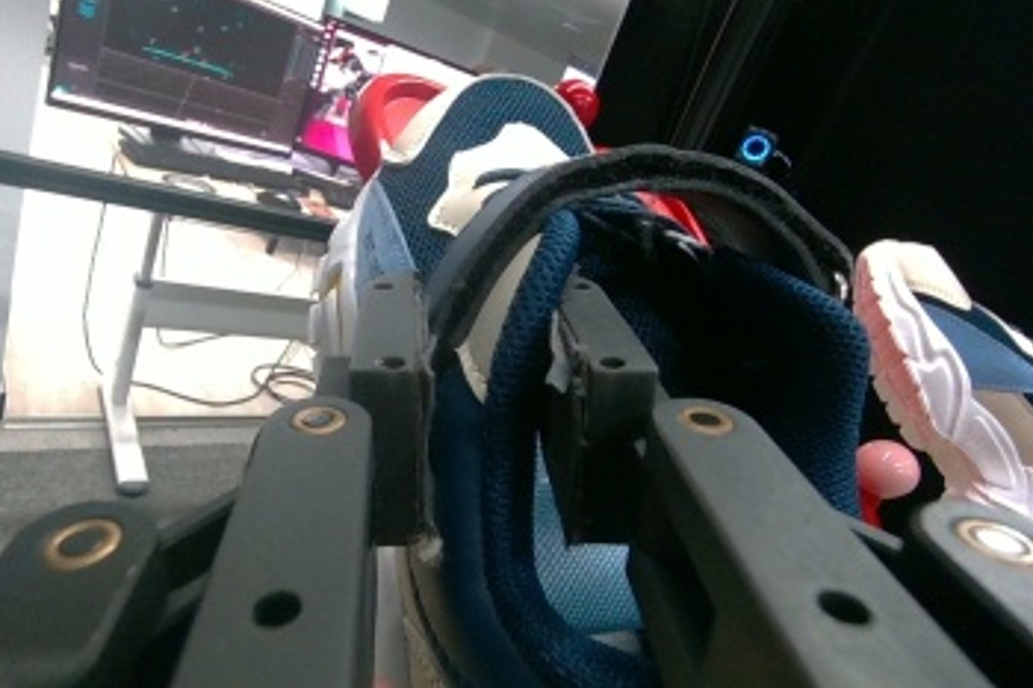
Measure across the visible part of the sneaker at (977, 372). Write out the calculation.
True size: about 7.5 cm
Edge pixels: (917, 444), (1013, 332)
Size in pixels = sqrt((1013 - 917)^2 + (444 - 332)^2) = 148 px
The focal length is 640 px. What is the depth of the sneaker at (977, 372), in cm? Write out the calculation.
Distance from the camera = focal length * true size / size in pixels = 640 * 7.5 / 148 = 32.4 cm
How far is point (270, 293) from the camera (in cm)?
187.1
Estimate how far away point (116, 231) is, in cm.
170.7
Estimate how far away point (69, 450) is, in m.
1.56
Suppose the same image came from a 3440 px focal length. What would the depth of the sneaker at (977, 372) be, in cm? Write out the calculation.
Distance from the camera = focal length * true size / size in pixels = 3440 * 7.5 / 148 = 174.3 cm
